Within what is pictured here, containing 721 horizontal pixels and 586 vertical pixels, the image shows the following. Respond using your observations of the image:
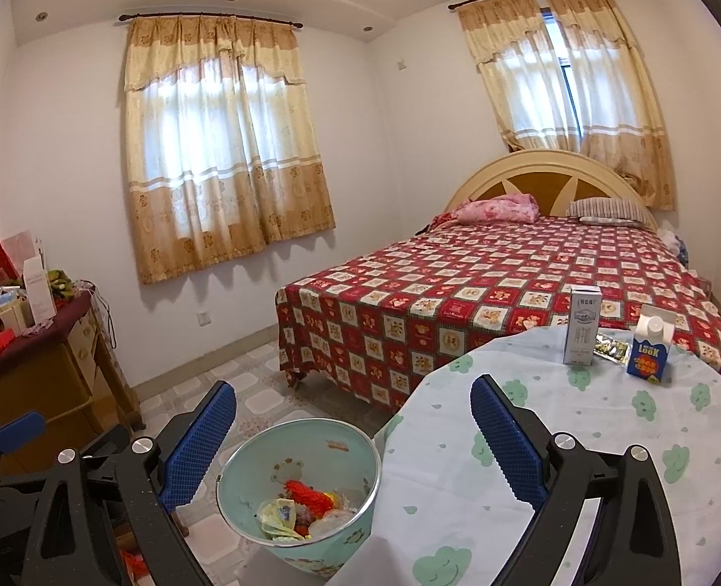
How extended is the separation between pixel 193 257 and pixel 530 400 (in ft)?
6.236

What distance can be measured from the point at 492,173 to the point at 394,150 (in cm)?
111.5

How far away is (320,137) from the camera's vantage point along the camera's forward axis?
2372 millimetres

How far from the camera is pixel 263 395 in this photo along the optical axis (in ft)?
5.065

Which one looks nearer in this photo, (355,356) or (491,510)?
(491,510)

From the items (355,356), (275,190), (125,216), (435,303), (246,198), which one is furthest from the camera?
(275,190)

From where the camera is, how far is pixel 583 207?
5.331 feet

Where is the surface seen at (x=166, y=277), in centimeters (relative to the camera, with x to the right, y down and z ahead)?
(-116.9, -9.8, 158.4)

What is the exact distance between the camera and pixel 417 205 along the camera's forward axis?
299.6 cm

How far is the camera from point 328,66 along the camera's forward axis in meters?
2.336

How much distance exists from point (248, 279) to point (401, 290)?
1439 millimetres

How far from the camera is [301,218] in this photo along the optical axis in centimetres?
226.5

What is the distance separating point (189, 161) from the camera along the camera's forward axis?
1.587m

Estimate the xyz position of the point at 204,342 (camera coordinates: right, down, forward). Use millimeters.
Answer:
(-1058, 338, 1875)

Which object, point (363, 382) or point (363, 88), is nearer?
point (363, 382)

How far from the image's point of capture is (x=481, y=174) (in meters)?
2.399

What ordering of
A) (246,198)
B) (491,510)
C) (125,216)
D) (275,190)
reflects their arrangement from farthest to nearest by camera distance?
(275,190)
(246,198)
(125,216)
(491,510)

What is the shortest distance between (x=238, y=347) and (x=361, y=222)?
1556 millimetres

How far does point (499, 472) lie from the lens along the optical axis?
0.277 meters

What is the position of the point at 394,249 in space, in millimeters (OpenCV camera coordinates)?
(188, -239, 1677)

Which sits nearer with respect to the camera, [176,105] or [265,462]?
[265,462]

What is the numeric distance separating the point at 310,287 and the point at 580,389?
3.362 ft

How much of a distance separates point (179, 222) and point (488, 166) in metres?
2.422
